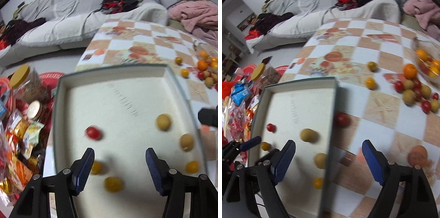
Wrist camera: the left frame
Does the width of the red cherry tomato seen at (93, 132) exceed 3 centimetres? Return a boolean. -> false
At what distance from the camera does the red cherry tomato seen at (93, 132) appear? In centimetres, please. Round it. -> 15 centimetres
